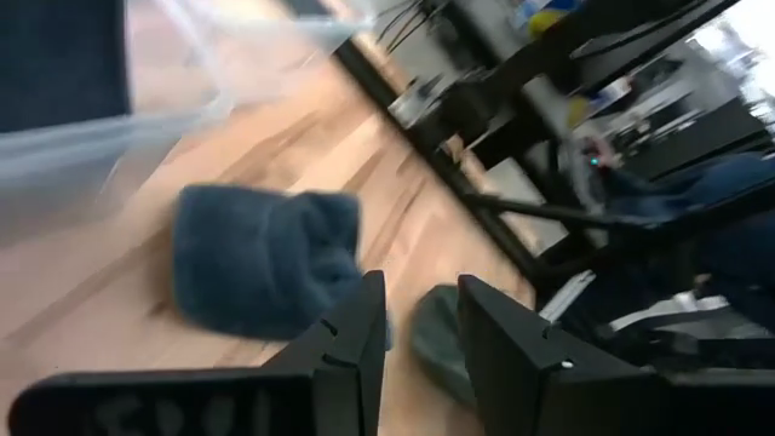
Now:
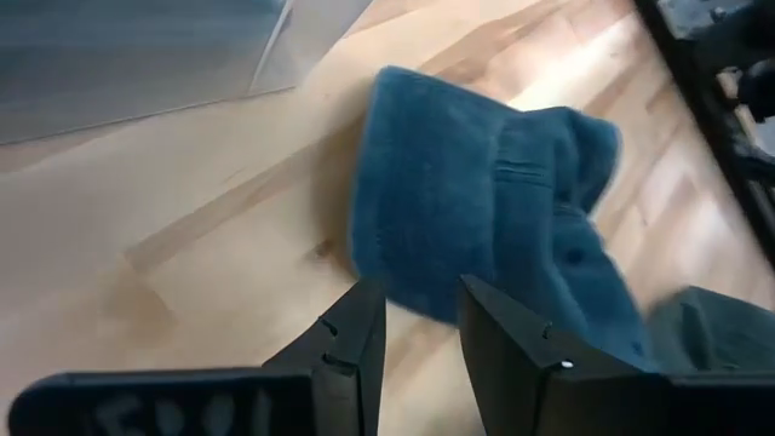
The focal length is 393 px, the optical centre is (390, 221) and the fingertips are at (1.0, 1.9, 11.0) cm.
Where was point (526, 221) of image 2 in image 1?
[290, 263]
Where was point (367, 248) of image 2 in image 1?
[189, 300]
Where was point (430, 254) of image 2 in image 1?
[230, 294]
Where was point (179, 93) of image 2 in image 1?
[35, 227]
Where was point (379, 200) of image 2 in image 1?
[191, 269]
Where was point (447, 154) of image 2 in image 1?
[231, 235]
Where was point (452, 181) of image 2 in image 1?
[238, 249]
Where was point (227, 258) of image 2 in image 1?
[86, 326]
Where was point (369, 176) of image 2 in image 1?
[181, 257]
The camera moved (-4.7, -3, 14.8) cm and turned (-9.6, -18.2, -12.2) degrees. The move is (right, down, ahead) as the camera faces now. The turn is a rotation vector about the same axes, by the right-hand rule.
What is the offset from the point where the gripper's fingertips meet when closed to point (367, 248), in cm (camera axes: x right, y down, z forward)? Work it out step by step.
Match in image 1: (189, 300)
Lens distortion: small
Corrected for the turn = (189, 300) rotated by (9.6, 18.2, 12.2) degrees = (325, 202)
Disparity in y = 202 - 248 = -46 px
Pixels from centre = 202 - 221 = -19 px
Depth = (focal length * move down - pixels from centre * move ahead) / disparity = (393 * (-3) - (-19) * 14.8) / (-46) = (-1179 - (-281.2)) / (-46) = -897.8 / (-46) = 19.5 cm
Right of the camera = (x - centre x) * depth / focal length = (367 - 390) * 19.5 / 393 = -1.1 cm
Down from the camera = (y - centre y) * depth / focal length = (248 - 221) * 19.5 / 393 = 1.3 cm
From the fingertips = (right, down, depth) - fingertips = (-1.1, 1.3, 19.5) - (1.0, 1.9, 11.0) = (-2.1, -0.6, 8.5) cm
Between the fingers? no
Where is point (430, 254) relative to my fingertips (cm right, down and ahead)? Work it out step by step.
Match in image 1: (230, 294)
Lens distortion: small
Corrected for the turn = (230, 294) rotated by (9.6, 18.2, 12.2) degrees = (359, 205)
Disparity in x = 359 - 430 = -71 px
Pixels from centre = 359 - 390 = -31 px
Depth = (focal length * move right - pixels from centre * move ahead) / disparity = (393 * (-4.7) - (-31) * 14.8) / (-71) = (-1847.1 - (-458.8)) / (-71) = -1388.3 / (-71) = 19.6 cm
Right of the camera = (x - centre x) * depth / focal length = (430 - 390) * 19.6 / 393 = 2.0 cm
Down from the camera = (y - centre y) * depth / focal length = (254 - 221) * 19.6 / 393 = 1.6 cm
From the fingertips = (right, down, depth) - fingertips = (2.0, 1.6, 19.6) - (1.0, 1.9, 11.0) = (1.0, -0.3, 8.6) cm
Between the fingers? no
